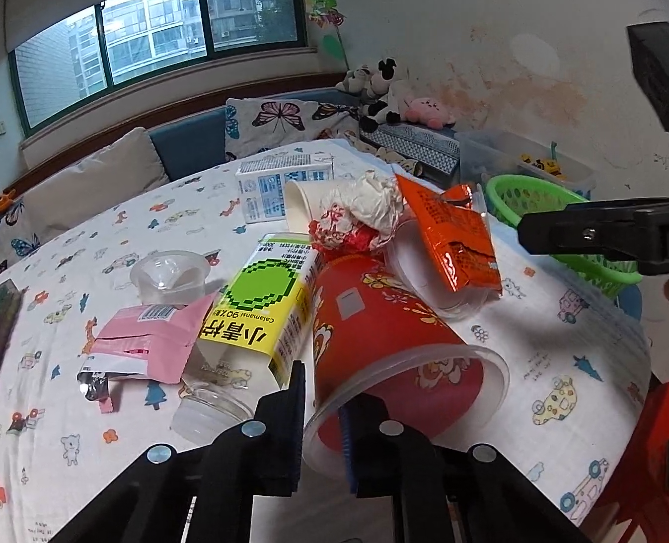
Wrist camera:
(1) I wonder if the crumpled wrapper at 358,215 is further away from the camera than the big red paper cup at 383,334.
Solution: yes
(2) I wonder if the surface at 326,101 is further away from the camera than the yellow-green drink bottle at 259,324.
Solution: yes
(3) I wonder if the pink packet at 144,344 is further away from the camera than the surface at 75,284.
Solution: no
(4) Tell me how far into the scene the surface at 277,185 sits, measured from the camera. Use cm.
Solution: approx. 32.0 cm
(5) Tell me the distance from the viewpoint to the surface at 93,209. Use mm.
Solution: approx. 843 mm
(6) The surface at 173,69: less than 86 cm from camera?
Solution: no
